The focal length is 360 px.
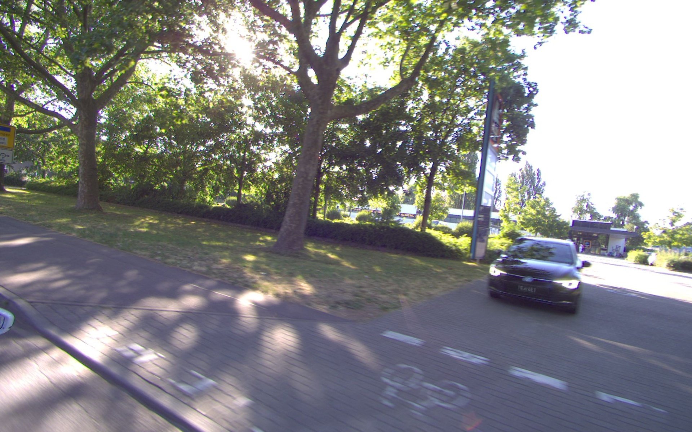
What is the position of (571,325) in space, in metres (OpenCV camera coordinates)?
(3.98, 1.70, 6.32)

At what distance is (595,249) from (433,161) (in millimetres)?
58876

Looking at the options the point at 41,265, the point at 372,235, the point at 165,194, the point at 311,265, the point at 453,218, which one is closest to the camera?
the point at 41,265

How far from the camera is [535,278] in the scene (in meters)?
7.18

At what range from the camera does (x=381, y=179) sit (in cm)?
1675

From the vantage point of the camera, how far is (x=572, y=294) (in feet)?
22.6

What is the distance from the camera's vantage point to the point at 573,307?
7.12 m

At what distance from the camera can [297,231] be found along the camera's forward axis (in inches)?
438

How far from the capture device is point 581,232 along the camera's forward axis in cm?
6150

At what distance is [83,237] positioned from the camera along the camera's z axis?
9951 mm

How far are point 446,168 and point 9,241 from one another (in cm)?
1680

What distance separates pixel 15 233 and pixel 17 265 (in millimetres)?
4708

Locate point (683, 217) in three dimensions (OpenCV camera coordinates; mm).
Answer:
(38999, -925, 41263)

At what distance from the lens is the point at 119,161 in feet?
105

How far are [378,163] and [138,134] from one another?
21.1 metres

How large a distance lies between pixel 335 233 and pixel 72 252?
1216 centimetres

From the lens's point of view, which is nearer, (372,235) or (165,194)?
(372,235)

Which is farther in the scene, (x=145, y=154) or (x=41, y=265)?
(x=145, y=154)

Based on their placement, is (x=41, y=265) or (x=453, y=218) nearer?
(x=41, y=265)

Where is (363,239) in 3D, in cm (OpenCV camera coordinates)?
(78, 66, 1795)

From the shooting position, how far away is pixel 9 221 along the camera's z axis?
11.7 m

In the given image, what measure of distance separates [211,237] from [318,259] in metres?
6.55

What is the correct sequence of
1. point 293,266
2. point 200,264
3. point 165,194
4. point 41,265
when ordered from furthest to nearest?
point 165,194
point 293,266
point 200,264
point 41,265
